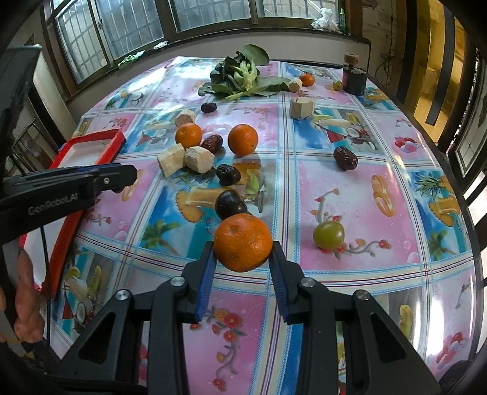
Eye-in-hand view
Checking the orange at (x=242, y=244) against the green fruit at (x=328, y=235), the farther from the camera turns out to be the green fruit.
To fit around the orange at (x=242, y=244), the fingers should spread 4cm.
